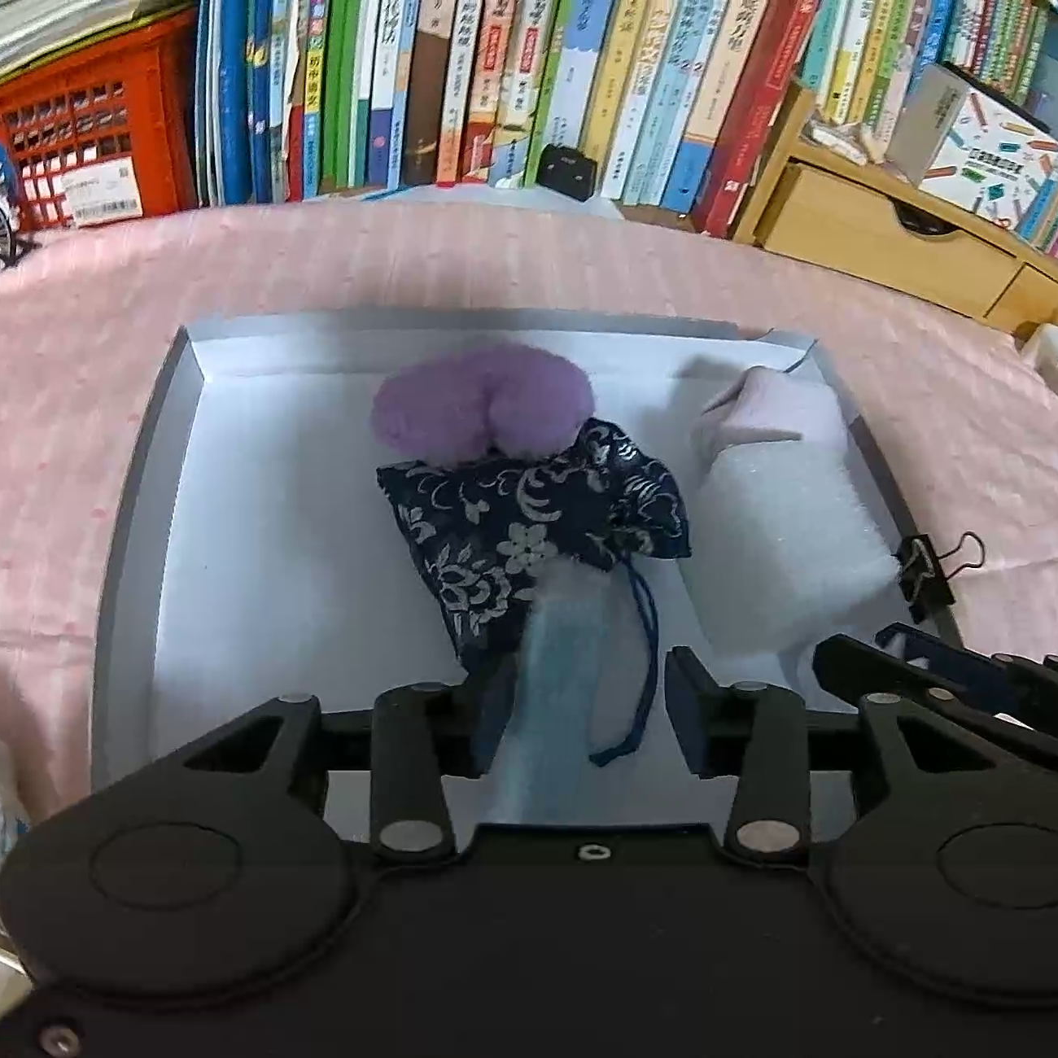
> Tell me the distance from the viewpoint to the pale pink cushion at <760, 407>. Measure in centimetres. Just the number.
21.4
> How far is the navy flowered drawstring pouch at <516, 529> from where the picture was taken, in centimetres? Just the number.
18.6
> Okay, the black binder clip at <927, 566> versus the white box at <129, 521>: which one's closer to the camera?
white box
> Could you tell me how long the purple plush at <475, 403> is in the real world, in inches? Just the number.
3.1
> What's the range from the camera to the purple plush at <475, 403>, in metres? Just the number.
0.200
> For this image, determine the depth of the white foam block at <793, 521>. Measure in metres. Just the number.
0.178
